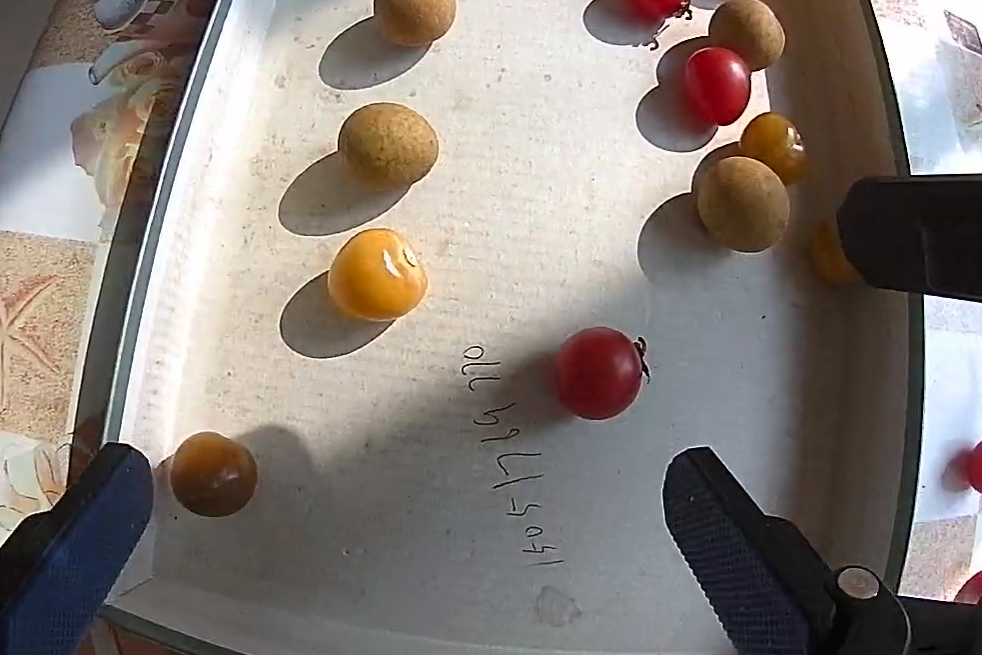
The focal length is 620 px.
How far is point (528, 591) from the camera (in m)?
0.148
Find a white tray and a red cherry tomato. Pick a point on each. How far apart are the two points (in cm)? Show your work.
White tray: at (379, 569), depth ≈ 15.3 cm
Red cherry tomato: at (600, 371), depth ≈ 14.1 cm
Offset in the image plane ≈ 7.8 cm
Depth offset = 15.3 − 14.1 = 1.2 cm
Straight-line distance = √(offset in the image plane² + depth offset²) = √(7.8² + 1.2²) = 7.9 cm
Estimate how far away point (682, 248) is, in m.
0.168
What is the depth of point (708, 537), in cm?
8.7
